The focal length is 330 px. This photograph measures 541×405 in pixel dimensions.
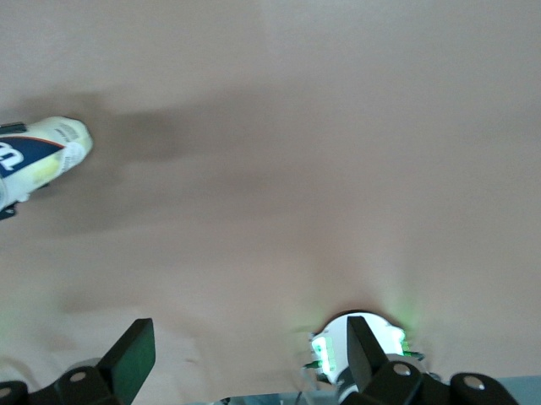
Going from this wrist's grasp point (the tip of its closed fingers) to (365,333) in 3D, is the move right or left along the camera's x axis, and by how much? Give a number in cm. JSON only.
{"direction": "right", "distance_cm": 4.8}

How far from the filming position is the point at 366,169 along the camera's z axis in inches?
20.64

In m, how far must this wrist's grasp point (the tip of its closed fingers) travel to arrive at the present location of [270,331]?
0.583

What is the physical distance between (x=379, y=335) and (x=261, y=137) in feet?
1.456

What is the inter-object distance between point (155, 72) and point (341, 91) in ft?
0.879

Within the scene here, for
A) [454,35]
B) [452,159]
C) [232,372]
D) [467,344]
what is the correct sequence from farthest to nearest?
[232,372]
[467,344]
[452,159]
[454,35]

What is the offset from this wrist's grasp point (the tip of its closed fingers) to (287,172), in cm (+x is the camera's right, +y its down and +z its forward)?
(3.6, -11.1, 36.7)

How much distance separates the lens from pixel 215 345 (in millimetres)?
734

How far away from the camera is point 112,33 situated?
444 millimetres

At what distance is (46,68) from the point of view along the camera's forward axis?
1.530 feet

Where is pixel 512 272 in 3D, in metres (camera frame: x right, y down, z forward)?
(0.452, 0.130, 0.609)

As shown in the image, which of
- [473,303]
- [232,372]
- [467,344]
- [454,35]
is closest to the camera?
[454,35]

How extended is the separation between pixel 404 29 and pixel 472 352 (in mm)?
682

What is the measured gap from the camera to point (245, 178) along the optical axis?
21.17 inches

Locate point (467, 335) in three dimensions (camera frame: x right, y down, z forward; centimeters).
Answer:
(41.4, 28.1, 69.0)

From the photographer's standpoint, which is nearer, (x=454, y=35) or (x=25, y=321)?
(x=454, y=35)

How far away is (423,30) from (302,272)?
43.4 cm

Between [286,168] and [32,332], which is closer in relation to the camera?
[286,168]

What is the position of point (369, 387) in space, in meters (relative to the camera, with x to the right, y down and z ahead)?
(0.029, 0.054, 0.095)

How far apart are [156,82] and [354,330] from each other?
45.4 cm

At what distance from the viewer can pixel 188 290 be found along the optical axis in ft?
2.155

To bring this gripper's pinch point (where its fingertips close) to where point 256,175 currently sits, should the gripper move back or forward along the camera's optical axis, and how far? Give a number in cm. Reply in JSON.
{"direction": "forward", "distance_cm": 37.1}

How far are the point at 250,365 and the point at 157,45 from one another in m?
0.686

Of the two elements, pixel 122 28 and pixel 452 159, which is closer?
pixel 122 28

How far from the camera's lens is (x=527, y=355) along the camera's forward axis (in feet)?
2.339

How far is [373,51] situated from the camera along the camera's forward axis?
1.455 ft

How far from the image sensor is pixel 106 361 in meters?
0.115
